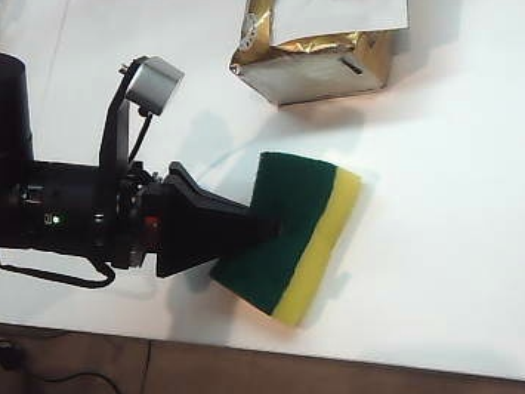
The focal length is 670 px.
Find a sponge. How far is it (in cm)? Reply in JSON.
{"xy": [309, 194], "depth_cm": 41.9}
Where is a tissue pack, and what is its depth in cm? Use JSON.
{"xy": [312, 68], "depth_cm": 43.0}
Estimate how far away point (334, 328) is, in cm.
41.3
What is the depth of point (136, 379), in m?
1.78
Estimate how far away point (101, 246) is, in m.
0.40
